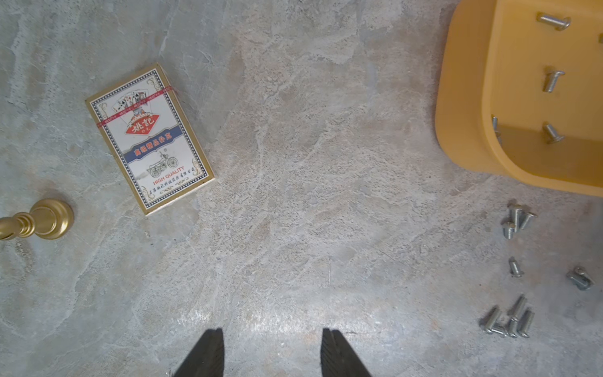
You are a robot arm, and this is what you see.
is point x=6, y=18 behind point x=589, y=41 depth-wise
no
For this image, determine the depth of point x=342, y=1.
It's roughly 21.6 centimetres from the lens.
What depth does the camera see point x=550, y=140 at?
Roughly 25.2 centimetres from the viewpoint.
